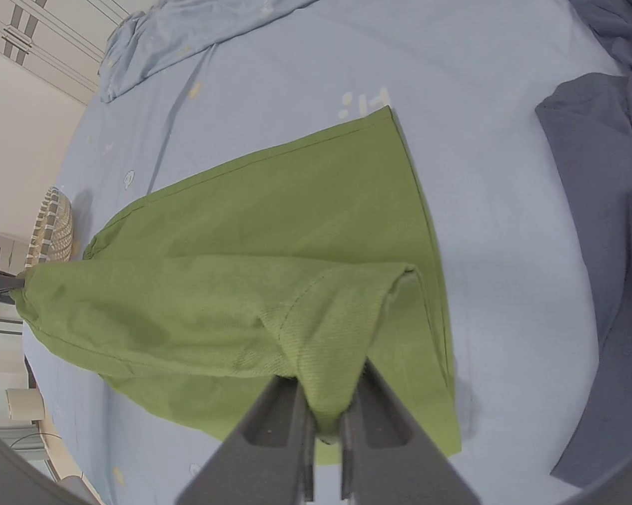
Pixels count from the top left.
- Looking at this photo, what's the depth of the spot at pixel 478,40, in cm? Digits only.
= 16.9
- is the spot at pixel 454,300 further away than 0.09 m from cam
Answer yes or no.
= yes
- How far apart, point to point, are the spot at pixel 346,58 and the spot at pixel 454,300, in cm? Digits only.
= 25.6
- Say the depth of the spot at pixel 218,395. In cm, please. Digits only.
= 19.9
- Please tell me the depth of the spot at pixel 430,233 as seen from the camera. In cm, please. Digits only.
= 17.0
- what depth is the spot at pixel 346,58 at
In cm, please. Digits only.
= 22.9
